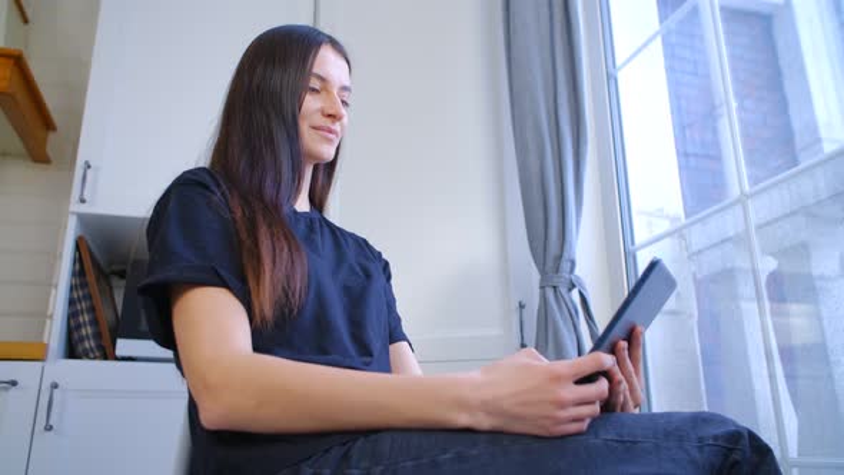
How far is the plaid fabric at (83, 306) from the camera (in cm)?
182.0
